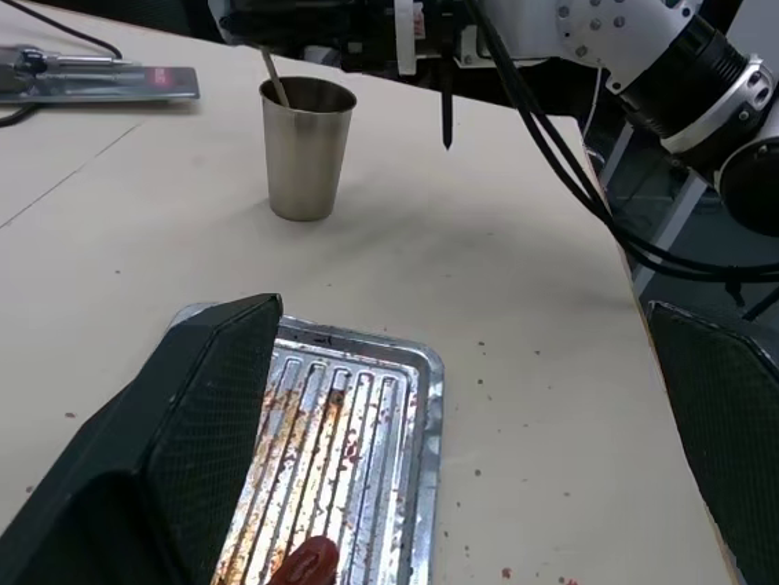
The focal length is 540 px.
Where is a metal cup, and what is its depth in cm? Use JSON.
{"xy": [307, 135], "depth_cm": 34.3}
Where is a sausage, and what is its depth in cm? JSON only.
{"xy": [300, 582], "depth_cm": 19.2}
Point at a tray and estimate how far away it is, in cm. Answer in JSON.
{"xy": [347, 453], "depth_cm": 25.0}
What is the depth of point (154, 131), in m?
0.459
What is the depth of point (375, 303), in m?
0.342
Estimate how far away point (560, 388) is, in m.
0.315
